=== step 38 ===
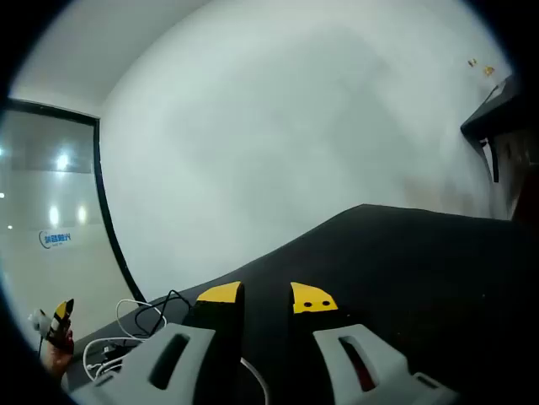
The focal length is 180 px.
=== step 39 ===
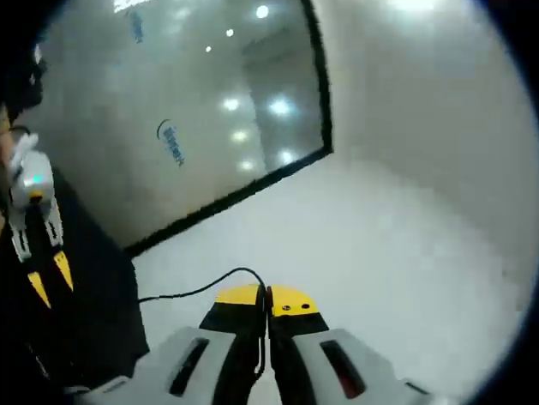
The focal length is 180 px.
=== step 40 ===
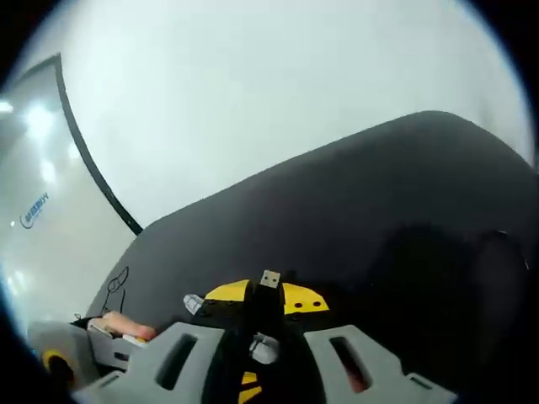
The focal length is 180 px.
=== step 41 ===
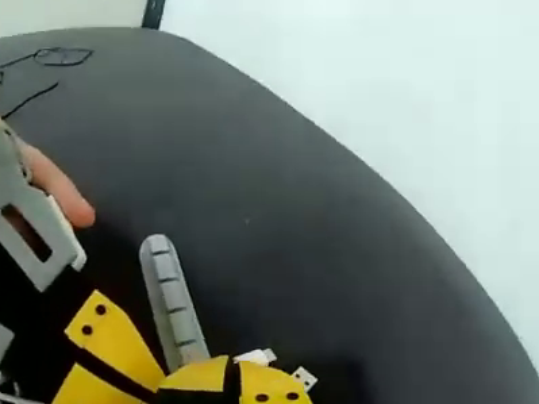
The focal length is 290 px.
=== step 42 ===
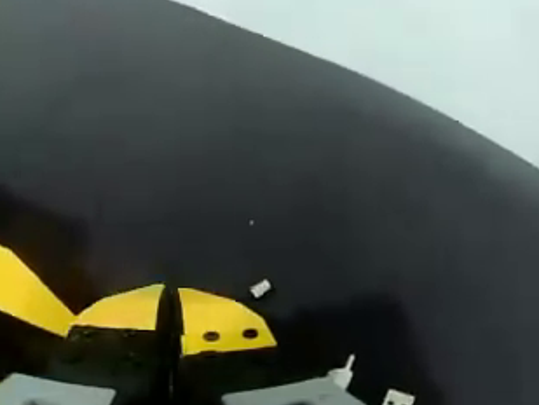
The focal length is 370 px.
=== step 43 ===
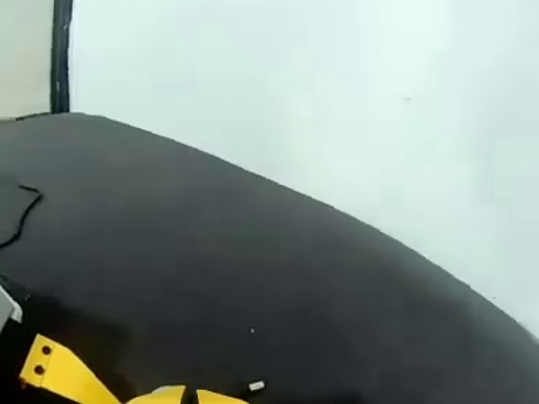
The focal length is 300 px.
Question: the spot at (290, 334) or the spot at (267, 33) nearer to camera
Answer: the spot at (290, 334)

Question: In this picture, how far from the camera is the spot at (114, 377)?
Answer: 0.107 m

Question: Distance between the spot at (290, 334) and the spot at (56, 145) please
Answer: 0.435 m

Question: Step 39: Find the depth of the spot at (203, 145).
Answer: 0.811 m

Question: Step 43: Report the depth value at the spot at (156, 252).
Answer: 0.201 m

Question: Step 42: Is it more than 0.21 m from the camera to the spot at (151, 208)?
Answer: no

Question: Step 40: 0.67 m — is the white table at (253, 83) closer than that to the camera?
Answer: yes

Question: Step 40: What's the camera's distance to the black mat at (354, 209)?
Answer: 0.155 m

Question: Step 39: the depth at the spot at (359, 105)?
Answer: 1.001 m

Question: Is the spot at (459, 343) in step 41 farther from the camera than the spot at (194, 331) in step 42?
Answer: yes

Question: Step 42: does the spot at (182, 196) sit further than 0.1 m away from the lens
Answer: yes

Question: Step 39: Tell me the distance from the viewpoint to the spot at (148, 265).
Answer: 0.770 m

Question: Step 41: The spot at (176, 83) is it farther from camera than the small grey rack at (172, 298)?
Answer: yes

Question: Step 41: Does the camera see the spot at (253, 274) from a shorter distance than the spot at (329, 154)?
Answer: yes

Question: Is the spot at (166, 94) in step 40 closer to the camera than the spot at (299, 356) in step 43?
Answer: no

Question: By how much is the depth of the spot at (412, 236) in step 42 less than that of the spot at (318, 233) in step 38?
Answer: 0.266 m

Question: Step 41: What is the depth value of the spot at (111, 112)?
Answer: 0.240 m

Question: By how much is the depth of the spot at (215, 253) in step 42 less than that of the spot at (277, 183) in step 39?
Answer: 0.999 m

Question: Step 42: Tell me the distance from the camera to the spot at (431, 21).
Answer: 0.270 m

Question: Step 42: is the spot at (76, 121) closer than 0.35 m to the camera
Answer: yes

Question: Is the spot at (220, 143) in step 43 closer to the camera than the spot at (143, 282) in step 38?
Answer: yes

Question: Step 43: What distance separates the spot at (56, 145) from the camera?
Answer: 0.374 m

